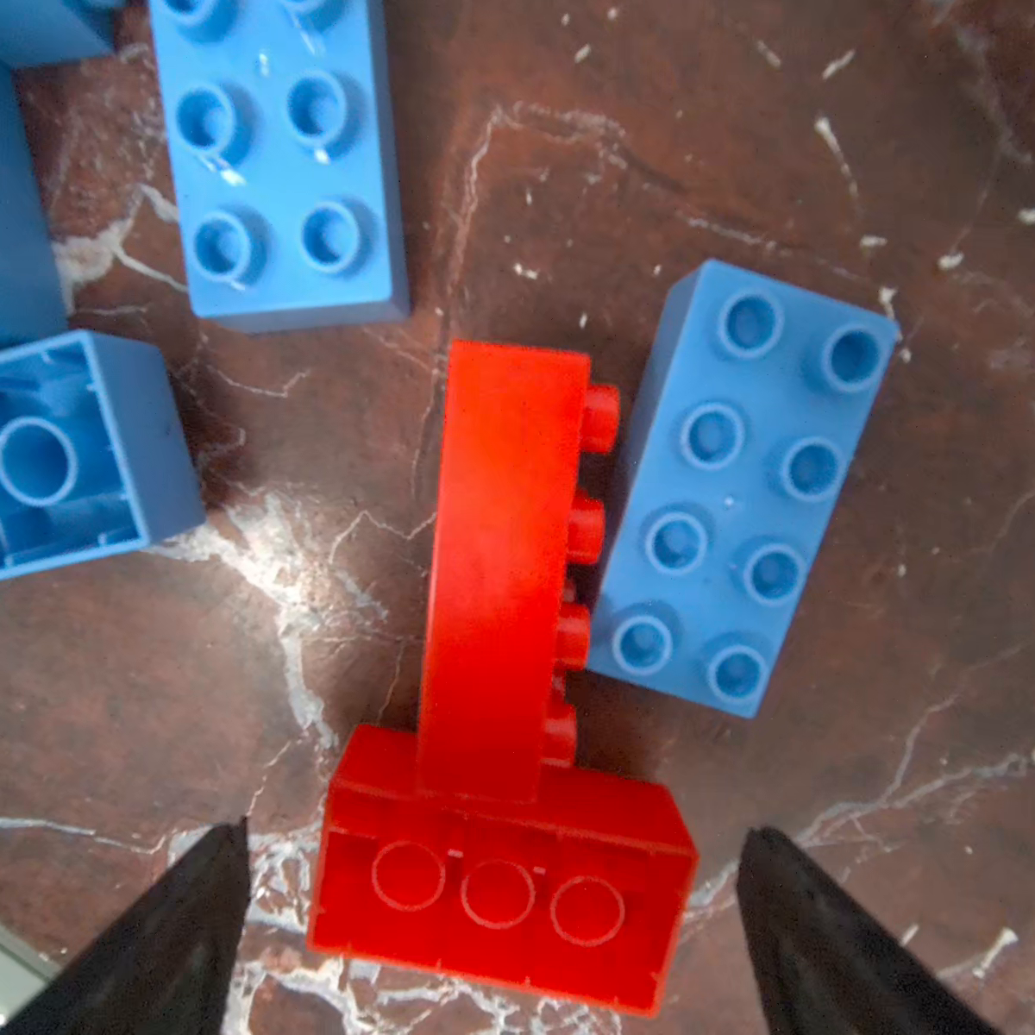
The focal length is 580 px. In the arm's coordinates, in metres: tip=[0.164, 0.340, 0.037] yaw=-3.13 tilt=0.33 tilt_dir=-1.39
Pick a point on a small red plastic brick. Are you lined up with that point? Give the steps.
Small red plastic brick: pixel (521, 896)
Where the gripper would land: (481, 827)
Gap right in the picture ≈ 0.007 m
Gap up in the picture ≈ -0.016 m
Picture right, in the arm's axes = (cos(yaw), sin(yaw)) = (cos(-3.13), sin(-3.13)) = (-1.000, -0.012)
Picture up, in the arm's axes = (-sin(yaw), cos(yaw)) = (0.012, -1.000)
Move = gap right × picture right + gap up × picture up = 0.007 × (-1.000, -0.012) + (-0.016) × (0.012, -1.000) = (-0.007, 0.016) m
New position = tip + move = (0.164, 0.340) + (-0.007, 0.016) = (0.157, 0.356) m
Length of the move = √((-0.007)² + 0.016²) = 0.017 m
Lined up (within 0.02 m)? 0.017 < 0.02, so yes
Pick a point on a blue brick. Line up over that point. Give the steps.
Blue brick: pixel (768, 357)
Where the gripper would land: (481, 827)
Gap right in the picture ≈ 0.044 m
Gap up in the picture ≈ 0.074 m
Picture right, in the arm's axes = (cos(yaw), sin(yaw)) = (cos(-3.13), sin(-3.13)) = (-1.000, -0.012)
Picture up, in the arm's axes = (-sin(yaw), cos(yaw)) = (0.012, -1.000)
Move = gap right × picture right + gap up × picture up = 0.044 × (-1.000, -0.012) + 0.074 × (0.012, -1.000) = (-0.043, -0.075) m
New position = tip + move = (0.164, 0.340) + (-0.043, -0.075) = (0.121, 0.265) m
Length of the move = √((-0.043)² + (-0.075)²) = 0.086 m
Lined up already (within 0.02 m)? 0.086 ≥ 0.02, so no
